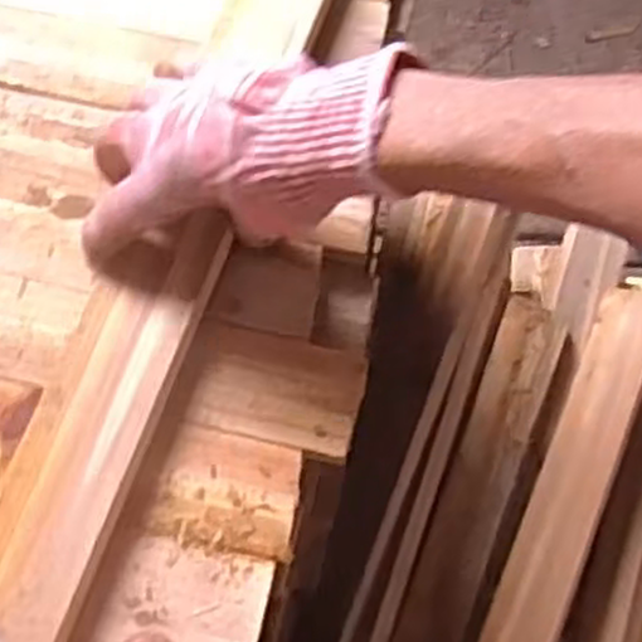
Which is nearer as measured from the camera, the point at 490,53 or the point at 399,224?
the point at 399,224

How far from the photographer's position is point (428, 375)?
2.566ft

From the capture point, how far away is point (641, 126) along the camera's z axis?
0.31 m

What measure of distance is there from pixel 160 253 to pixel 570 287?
47.9 centimetres

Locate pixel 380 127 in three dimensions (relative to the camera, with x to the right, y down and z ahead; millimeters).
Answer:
(23, -75, 376)

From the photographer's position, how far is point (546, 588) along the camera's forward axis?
774 mm

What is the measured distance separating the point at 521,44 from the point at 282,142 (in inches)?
89.03

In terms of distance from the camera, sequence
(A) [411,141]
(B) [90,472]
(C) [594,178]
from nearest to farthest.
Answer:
(C) [594,178], (A) [411,141], (B) [90,472]

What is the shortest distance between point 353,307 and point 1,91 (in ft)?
0.74

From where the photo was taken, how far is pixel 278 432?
1.558 ft

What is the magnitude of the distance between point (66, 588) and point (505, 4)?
2.42 meters

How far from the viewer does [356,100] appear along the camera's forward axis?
38.7 centimetres

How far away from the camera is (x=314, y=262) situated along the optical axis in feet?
1.66

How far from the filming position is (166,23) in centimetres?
53.2

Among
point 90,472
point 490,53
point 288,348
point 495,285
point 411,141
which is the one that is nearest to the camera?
point 411,141

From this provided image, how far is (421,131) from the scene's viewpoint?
36.9 cm

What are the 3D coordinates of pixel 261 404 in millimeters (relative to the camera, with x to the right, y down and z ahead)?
(-29, 41, 478)

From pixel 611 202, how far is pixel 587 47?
7.690 ft

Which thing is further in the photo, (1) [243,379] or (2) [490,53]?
(2) [490,53]

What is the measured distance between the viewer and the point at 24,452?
0.45m

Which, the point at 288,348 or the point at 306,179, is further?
the point at 288,348

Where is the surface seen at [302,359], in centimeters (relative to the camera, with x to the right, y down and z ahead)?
(-0.9, 1.9, 49.0)

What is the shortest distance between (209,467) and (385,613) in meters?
0.35
